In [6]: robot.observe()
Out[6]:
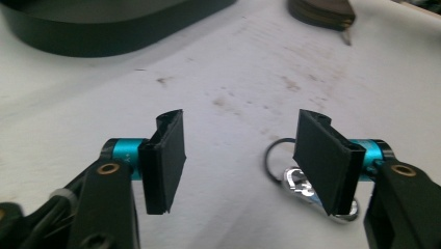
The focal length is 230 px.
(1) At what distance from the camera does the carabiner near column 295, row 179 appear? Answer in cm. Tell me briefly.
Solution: Roughly 14.0 cm from the viewpoint.
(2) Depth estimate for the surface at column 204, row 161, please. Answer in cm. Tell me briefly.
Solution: Depth: 14.5 cm.
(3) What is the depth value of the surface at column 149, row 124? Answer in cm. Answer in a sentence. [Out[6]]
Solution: I'd say 15.6 cm.
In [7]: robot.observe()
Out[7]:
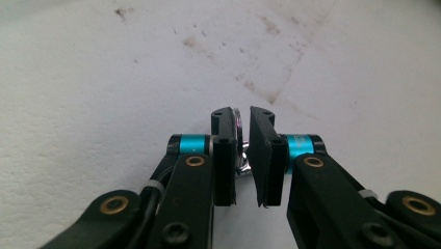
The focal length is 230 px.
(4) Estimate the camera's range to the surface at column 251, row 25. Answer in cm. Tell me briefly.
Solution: Looks like 18.4 cm.
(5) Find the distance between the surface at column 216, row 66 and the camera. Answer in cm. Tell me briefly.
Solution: Maybe 15.4 cm.
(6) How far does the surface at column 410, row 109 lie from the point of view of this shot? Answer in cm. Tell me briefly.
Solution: Roughly 18.8 cm from the viewpoint.
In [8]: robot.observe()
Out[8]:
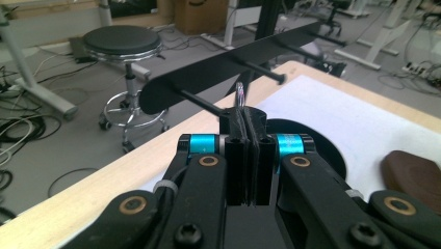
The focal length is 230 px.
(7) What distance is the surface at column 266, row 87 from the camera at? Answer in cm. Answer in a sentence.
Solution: I'd estimate 52.4 cm.
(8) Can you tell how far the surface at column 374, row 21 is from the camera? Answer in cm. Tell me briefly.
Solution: Close to 355.7 cm.
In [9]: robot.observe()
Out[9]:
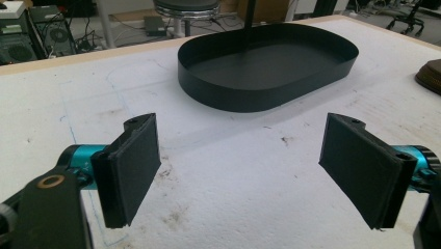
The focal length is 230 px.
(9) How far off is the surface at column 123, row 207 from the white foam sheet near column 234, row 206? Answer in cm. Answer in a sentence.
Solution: The distance is about 10.8 cm.
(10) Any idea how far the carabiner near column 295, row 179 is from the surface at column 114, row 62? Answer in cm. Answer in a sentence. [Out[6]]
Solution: They're about 17.0 cm apart.
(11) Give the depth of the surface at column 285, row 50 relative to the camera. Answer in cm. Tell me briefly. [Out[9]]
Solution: Roughly 39.4 cm.
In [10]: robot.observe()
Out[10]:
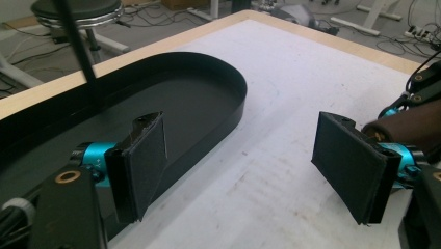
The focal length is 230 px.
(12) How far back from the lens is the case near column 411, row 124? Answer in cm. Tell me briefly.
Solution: 17.7 cm.
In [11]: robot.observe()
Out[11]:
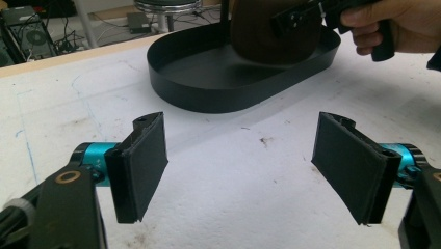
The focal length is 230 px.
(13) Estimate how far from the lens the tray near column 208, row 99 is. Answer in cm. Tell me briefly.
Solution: Roughly 22.1 cm.
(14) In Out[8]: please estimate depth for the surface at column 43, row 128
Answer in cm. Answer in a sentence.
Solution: It's 117.6 cm away.
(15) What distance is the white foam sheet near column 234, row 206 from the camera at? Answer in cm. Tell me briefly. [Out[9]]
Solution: Around 16.7 cm.
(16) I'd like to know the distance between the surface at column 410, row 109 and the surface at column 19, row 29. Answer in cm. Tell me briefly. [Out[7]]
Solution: ~28.4 cm
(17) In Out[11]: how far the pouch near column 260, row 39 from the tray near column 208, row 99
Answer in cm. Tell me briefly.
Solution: About 11.8 cm.
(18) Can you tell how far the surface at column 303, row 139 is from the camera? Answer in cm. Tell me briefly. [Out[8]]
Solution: 9.1 cm, roughly.
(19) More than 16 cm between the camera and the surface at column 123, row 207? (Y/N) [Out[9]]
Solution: N
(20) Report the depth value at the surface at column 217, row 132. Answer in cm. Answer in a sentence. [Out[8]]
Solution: That's 40.6 cm.
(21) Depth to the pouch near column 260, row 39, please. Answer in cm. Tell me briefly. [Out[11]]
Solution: Depth: 28.0 cm.
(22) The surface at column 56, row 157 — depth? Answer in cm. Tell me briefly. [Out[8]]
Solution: 105.3 cm.
